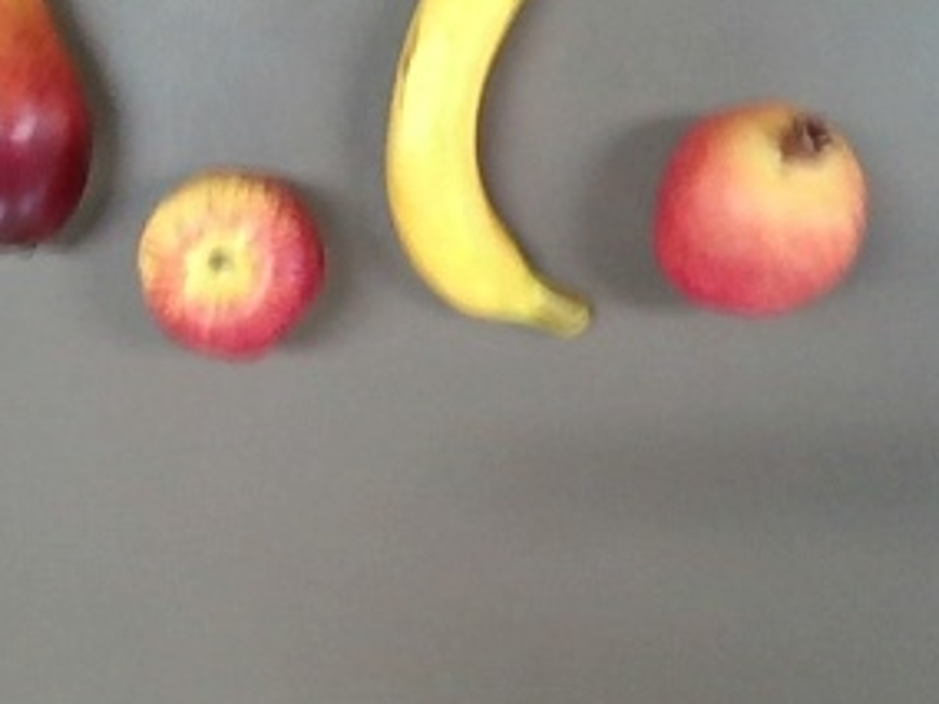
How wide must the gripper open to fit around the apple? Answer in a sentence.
The width across the apple works out to 0.069 meters.

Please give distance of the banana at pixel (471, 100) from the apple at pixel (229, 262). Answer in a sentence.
The banana and the apple are 0.111 meters apart.

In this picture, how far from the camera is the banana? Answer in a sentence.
The banana lies at roughly 0.491 meters from the camera.

